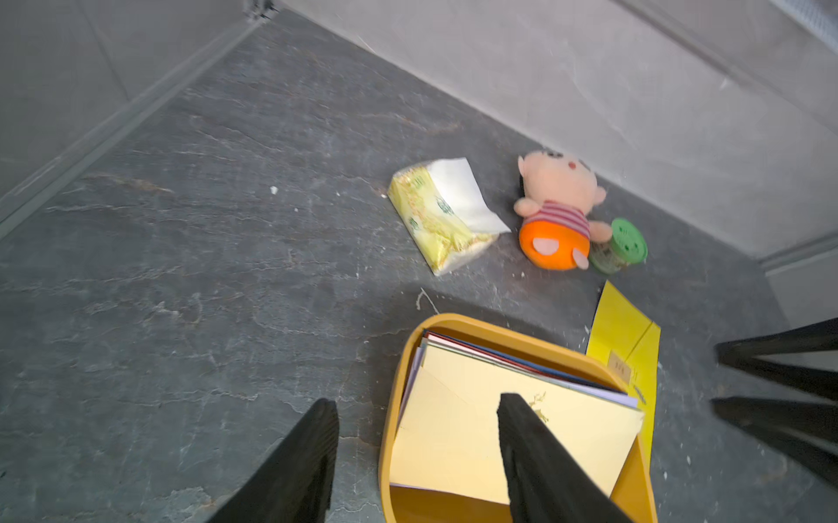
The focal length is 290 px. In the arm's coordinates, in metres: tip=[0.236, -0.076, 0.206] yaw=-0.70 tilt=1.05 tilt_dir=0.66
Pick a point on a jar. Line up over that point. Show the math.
Jar: at (619, 246)
Going straight down, the gripper lands at: (341, 429)
Gap right in the image ≈ 0.361 m
Gap up in the image ≈ 0.215 m
Image right, in the arm's axes = (cos(yaw), sin(yaw)) = (cos(-0.70), sin(-0.70)) = (0.765, -0.644)
Image up, in the arm's axes = (-sin(yaw), cos(yaw)) = (0.644, 0.765)
Move = gap right * image right + gap up * image up = 0.361 * (0.765, -0.644) + 0.215 * (0.644, 0.765) = (0.415, -0.068) m
Target = tip + move = (0.236, -0.076) + (0.415, -0.068) = (0.651, -0.144) m
Length of the move = sqrt(0.415^2 + (-0.068)^2) = 0.421 m
Lined up before the move (within 0.02 m)? 0.421 >= 0.02, so no
